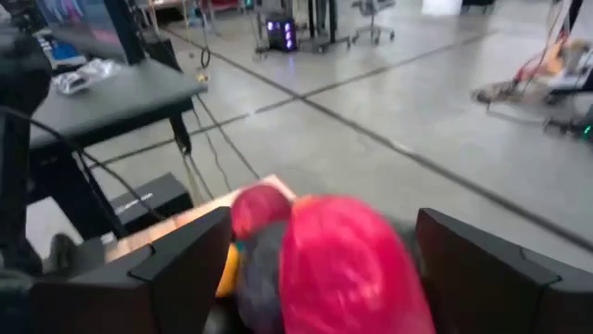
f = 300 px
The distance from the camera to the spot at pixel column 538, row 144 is 2124 millimetres.
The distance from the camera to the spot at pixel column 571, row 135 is 2166 millimetres.
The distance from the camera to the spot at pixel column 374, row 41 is 4683 millimetres.
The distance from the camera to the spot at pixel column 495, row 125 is 2390 millimetres.
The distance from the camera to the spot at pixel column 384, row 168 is 2095 millimetres.
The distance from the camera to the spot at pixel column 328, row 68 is 3901 millimetres.
